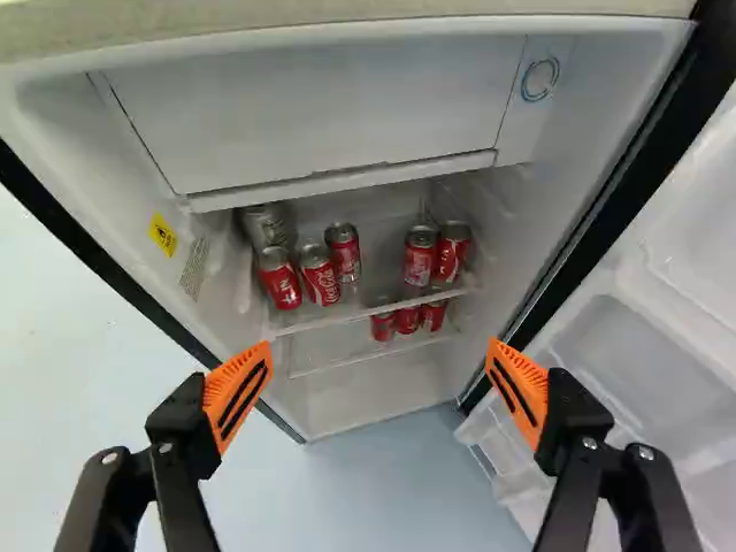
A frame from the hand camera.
- what depth is the white-lined fridge at (92, 151) at
I need it in cm. A rough figure will do.
- around 17 cm
- Which is nearest the camera out of the surface at (242, 137) and the surface at (271, 414)?
- the surface at (242, 137)
- The surface at (659, 14) is how far from the camera, in cm? A rough figure will do.
- around 16 cm
- What's the distance to the surface at (542, 201) from the camera position, in cm? A rough figure will do.
- around 33 cm
- Which object lies further away from the lens, the surface at (151, 143) or the surface at (511, 177)?
- the surface at (511, 177)
- What's the distance to the surface at (146, 454) from the camera position, in cm? A rough figure will do.
- around 10 cm
- If you stretched a string from the surface at (659, 14) straight to the white-lined fridge at (92, 151), how long would it be, in cm? A rough figure will do.
- around 38 cm
